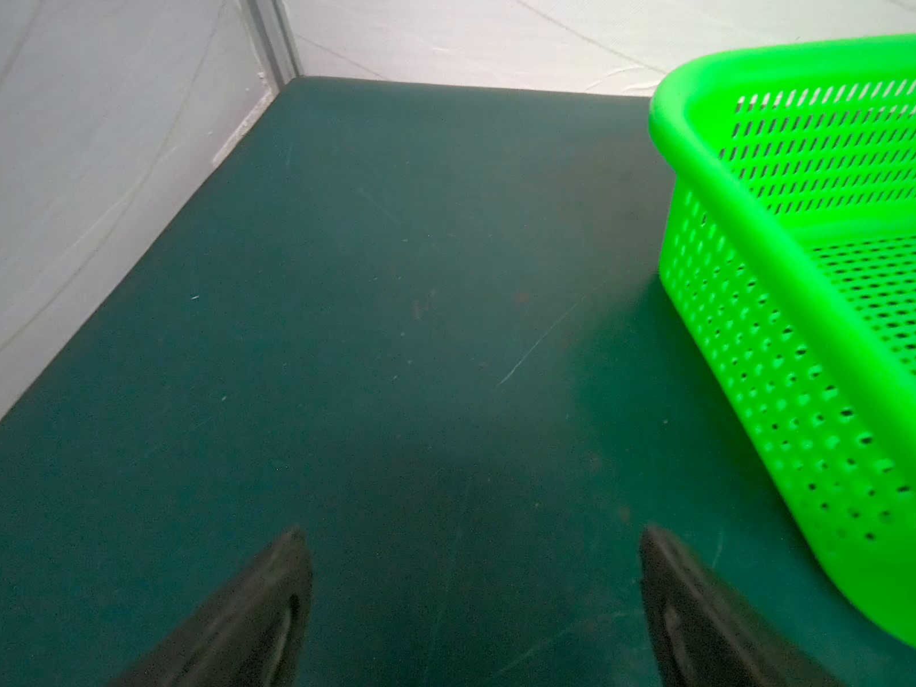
How far is the green perforated basket at (847, 263) beyond where the jaws currently end, along the gripper axis? Give it in centimeters. Digits only.
16.4
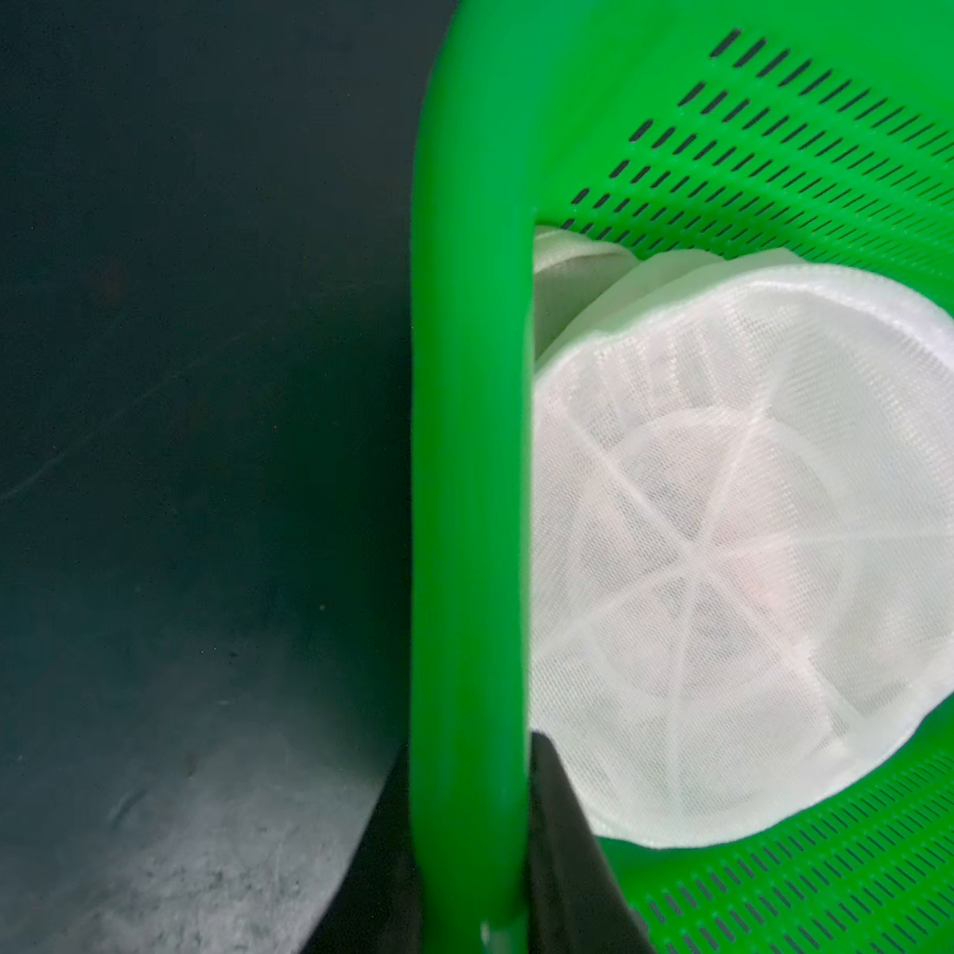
How far is the green basket at (888, 137) beyond where the jaws currently end, along the gripper axis? Give it in centimeters. Digits only.
8.2
